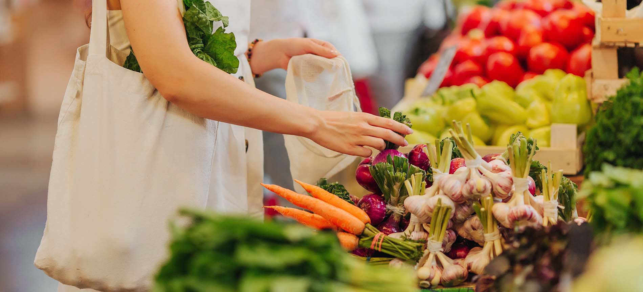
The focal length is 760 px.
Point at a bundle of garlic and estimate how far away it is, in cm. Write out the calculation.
Location: (521, 194)
Edge pixels: (518, 226), (521, 135)
Size in pixels = √((521 − 518)² + (226 − 135)²) = 91 px
Real size ≈ 12.9 cm
Depth = focal length × real size / size in pixels = 760 × 12.9 / 91 = 107.7 cm
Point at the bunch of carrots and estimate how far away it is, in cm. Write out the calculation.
Location: (342, 221)
Edge pixels: (262, 184), (419, 257)
Size in pixels = √((419 − 262)² + (257 − 184)²) = 173 px
Real size ≈ 26.7 cm
Depth = focal length × real size / size in pixels = 760 × 26.7 / 173 = 117.3 cm
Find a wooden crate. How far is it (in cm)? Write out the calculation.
Location: (553, 153)
Edge pixels: (402, 99), (582, 157)
Size in pixels = √((582 − 402)² + (157 − 99)²) = 189 px
Real size ≈ 39.8 cm
Depth = focal length × real size / size in pixels = 760 × 39.8 / 189 = 160.0 cm
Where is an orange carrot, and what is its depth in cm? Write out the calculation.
Location: (320, 209)
Edge pixels: (262, 184), (362, 228)
Size in pixels = √((362 − 262)² + (228 − 184)²) = 109 px
Real size ≈ 17.1 cm
Depth = focal length × real size / size in pixels = 760 × 17.1 / 109 = 119.2 cm
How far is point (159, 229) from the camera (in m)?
1.177
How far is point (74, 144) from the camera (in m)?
1.184
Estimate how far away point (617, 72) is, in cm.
159.6
